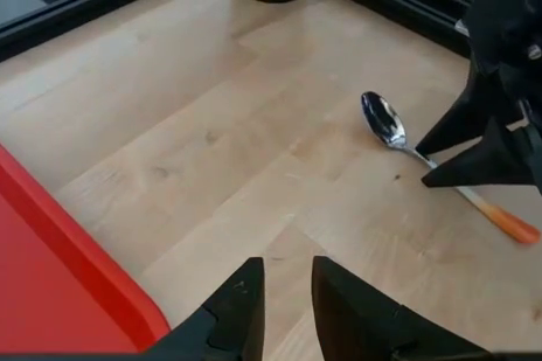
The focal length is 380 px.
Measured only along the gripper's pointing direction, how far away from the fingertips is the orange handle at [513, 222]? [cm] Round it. 17 cm
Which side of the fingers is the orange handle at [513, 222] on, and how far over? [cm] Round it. 18 cm right
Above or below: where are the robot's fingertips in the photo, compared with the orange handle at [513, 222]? below
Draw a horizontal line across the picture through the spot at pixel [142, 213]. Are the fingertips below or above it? below
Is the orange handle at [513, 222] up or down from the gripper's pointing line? down
